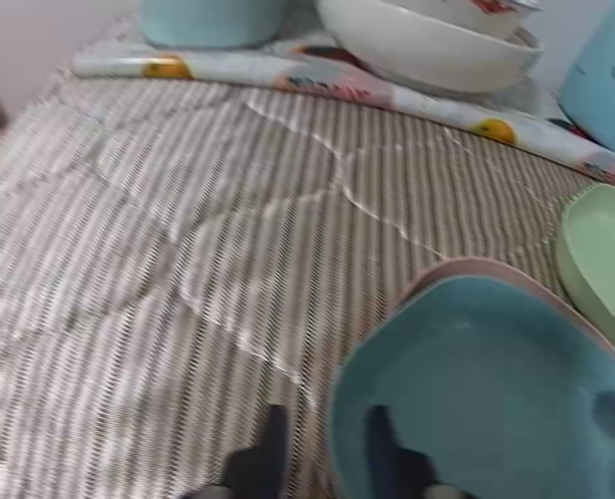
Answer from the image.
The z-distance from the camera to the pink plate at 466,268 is 174 mm.
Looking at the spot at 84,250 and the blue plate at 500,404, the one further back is the spot at 84,250.
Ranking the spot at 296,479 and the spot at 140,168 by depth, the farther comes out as the spot at 140,168.
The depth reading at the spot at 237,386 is 157 mm.
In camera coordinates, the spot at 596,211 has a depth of 248 mm.
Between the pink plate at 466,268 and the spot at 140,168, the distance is 184 mm.
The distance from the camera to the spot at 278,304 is 182 mm.
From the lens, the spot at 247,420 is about 149 mm away.
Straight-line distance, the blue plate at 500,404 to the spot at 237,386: 111 mm.
